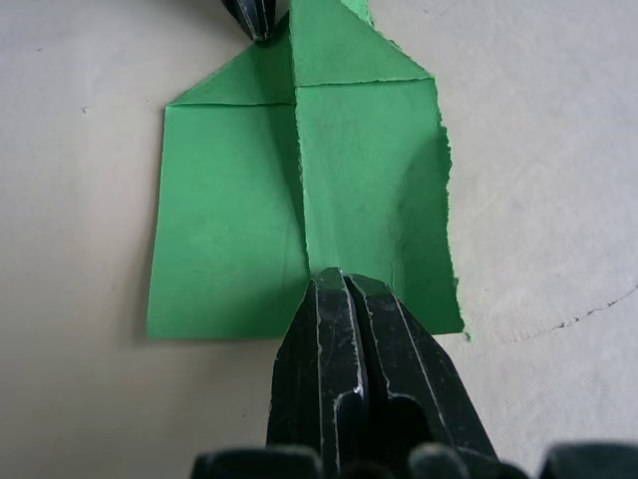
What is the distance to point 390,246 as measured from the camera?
0.111 meters

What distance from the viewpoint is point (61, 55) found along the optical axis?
140 mm

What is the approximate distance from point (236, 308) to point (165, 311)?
0.062ft

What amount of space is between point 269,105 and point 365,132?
0.033 meters

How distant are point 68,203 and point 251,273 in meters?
0.063

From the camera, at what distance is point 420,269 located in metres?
0.109

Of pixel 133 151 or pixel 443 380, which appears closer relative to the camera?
pixel 443 380

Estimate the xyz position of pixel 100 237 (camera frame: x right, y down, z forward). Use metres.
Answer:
(-0.065, 0.000, 0.115)

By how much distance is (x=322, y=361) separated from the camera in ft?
0.199

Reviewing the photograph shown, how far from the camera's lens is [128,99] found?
5.25 inches

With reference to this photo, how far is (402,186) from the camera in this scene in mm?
117

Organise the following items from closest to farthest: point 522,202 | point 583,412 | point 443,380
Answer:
point 443,380 < point 583,412 < point 522,202

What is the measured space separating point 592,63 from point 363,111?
0.089 metres

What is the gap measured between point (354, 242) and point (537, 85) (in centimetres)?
9.1

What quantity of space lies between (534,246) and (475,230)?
1.8cm

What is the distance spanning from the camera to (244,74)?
0.133 meters

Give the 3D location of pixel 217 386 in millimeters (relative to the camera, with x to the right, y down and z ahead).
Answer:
(-25, 37, 97)

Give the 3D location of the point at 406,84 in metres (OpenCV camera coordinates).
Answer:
(0.029, -0.051, 0.133)

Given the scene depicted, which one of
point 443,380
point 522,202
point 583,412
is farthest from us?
point 522,202

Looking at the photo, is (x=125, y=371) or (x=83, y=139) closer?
(x=125, y=371)

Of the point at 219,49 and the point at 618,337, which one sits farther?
the point at 219,49

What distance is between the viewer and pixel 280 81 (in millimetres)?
131

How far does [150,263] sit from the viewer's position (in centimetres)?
11.1
